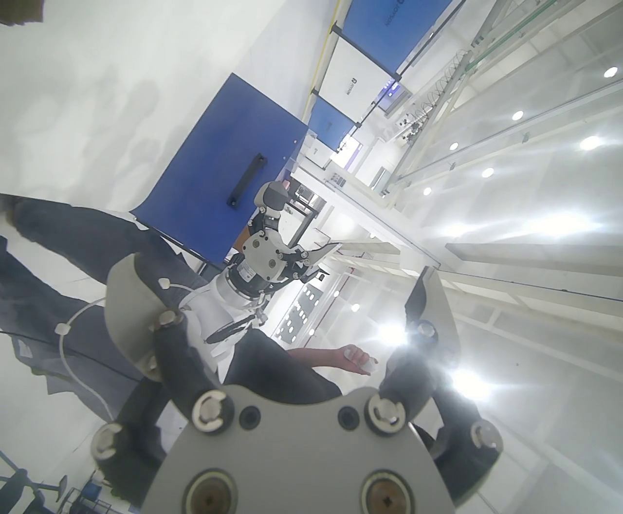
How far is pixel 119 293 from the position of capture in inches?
3.33

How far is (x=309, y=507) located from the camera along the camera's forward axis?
0.150ft

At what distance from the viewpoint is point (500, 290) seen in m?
3.941

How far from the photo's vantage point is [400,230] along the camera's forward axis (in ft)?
20.003

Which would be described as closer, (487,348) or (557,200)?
(557,200)

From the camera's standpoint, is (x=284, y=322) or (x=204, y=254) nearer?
(x=204, y=254)

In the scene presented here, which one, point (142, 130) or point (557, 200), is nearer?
point (142, 130)

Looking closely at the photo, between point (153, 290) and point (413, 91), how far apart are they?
289.93 inches

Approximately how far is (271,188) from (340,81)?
170.65 inches

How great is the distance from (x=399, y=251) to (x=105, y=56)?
7108 mm

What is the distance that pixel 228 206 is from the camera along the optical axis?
1.733 feet

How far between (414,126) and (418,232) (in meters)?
2.761

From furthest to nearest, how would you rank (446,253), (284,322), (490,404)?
(284,322) > (446,253) > (490,404)

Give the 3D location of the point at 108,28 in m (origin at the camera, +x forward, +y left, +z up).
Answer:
(0.197, 0.188, 0.219)

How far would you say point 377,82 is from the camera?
10.915ft

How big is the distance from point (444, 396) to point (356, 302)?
777.3 centimetres

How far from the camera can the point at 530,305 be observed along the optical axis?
149.30 inches

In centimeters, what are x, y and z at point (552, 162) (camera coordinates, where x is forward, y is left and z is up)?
(338.0, -397.8, 149.5)

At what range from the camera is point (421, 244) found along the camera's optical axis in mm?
5938

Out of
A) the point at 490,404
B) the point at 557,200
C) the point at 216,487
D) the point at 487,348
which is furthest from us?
the point at 487,348

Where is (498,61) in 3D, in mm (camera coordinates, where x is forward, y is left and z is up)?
(4360, -4055, 4045)

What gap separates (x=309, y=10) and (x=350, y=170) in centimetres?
462.5

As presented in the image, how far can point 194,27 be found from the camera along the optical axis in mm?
295
